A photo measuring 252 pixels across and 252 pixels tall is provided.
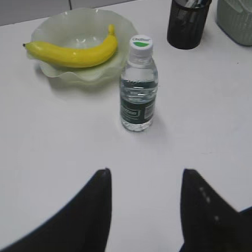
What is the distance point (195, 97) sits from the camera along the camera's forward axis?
52.6 cm

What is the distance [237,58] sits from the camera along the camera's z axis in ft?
1.931

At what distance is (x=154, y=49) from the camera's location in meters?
0.608

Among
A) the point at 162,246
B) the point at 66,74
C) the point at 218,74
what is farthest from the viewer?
the point at 218,74

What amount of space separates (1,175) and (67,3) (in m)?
0.438

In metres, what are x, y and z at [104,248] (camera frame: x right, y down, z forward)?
(-0.008, 0.046, 0.108)

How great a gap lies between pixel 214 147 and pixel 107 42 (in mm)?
298

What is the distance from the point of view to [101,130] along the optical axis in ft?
1.586

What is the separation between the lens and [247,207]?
40.6 centimetres

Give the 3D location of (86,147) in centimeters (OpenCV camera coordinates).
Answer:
(-6.5, 3.6, 46.4)

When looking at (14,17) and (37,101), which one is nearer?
(37,101)

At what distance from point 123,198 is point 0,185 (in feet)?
0.598

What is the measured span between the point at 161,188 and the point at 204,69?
0.282 meters

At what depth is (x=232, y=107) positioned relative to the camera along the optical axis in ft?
1.678

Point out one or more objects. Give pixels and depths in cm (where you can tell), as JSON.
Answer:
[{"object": "pen holder", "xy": [188, 22], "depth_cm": 55.4}, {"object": "plate", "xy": [71, 30], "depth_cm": 60.6}, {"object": "water bottle", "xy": [138, 84]}, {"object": "banana", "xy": [74, 51], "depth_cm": 54.0}]

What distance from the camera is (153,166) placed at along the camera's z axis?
0.443m

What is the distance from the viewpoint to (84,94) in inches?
20.93

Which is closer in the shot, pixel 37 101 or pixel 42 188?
pixel 42 188
